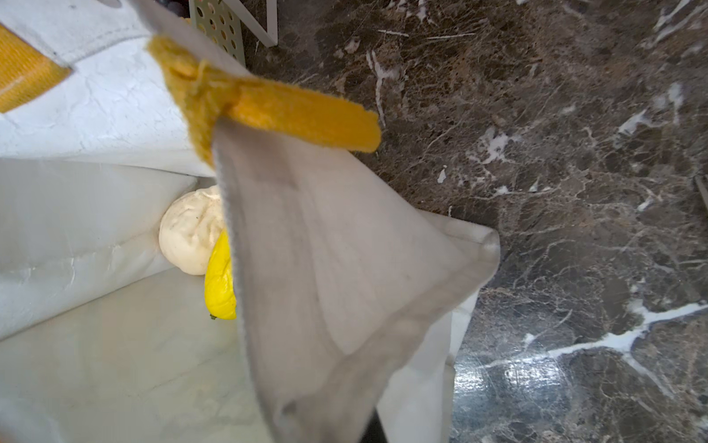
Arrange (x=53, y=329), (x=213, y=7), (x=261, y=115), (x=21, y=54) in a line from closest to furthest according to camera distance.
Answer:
(x=261, y=115) < (x=21, y=54) < (x=53, y=329) < (x=213, y=7)

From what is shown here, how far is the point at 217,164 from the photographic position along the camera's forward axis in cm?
6.5

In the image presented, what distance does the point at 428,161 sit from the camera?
0.268 meters

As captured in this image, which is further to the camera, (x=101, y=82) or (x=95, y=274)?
(x=95, y=274)

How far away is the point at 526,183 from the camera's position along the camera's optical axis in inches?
9.68

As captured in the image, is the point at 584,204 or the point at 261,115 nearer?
the point at 261,115

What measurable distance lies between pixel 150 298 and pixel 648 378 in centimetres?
39.9

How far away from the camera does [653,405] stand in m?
0.220

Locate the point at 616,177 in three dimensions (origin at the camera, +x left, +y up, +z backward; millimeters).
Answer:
(-195, 31, -229)

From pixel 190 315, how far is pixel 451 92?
0.978 feet

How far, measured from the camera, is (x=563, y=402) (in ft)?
0.774

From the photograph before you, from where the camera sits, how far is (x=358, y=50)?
0.289 m

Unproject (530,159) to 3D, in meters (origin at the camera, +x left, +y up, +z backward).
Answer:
(-0.141, 0.046, -0.246)

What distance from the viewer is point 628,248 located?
0.226m

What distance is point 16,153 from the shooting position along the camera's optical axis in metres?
0.136

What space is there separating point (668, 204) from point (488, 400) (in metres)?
0.190

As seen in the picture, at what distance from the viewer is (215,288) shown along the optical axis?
24.1cm

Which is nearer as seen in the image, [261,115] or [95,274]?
[261,115]

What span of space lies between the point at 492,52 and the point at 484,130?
2.42 inches

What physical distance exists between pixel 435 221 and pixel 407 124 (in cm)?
8.6

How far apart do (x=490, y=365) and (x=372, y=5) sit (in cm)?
32.2

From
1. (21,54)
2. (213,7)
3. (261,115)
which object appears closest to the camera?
(261,115)

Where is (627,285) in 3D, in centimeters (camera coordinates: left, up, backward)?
(-20.0, -4.4, -22.6)
